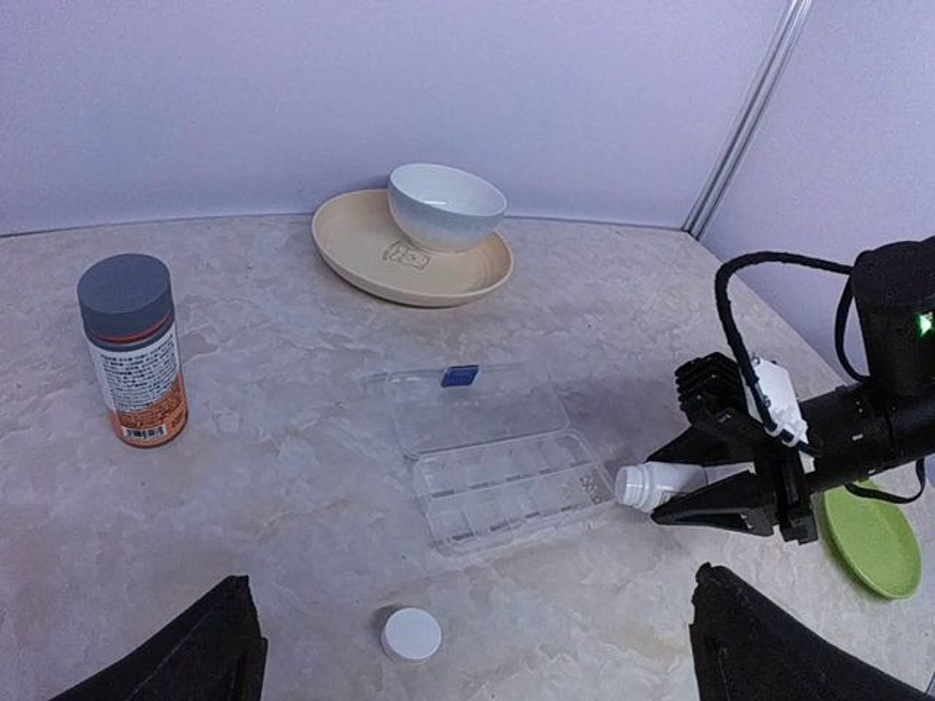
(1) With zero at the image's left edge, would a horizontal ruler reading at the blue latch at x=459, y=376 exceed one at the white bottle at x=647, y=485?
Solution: No
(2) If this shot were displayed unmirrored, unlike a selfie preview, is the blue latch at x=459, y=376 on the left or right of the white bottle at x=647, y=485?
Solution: Left
